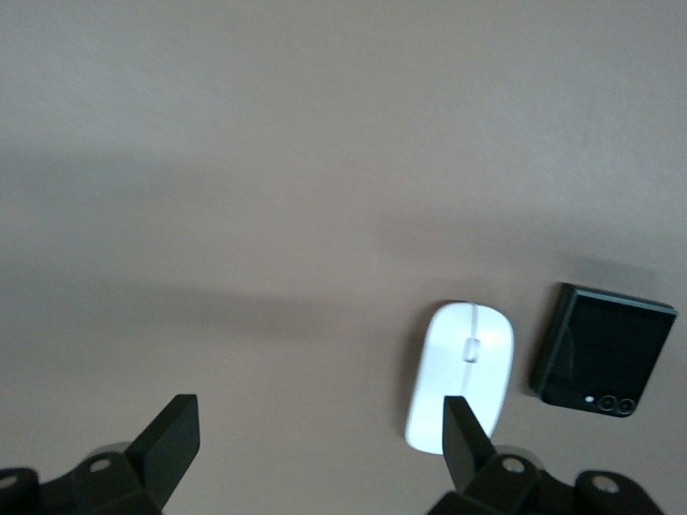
Operator: With pixel x increasing to the right, is the phone's x-coordinate minus the image centre's x positive or negative?
(A) negative (B) positive
Robot: (B) positive
Operator: If the aim is to nudge the mouse so it ends up further from the phone, should the gripper contact the mouse on its right or left side from the camera's perspective?
(A) left (B) right
Robot: (B) right
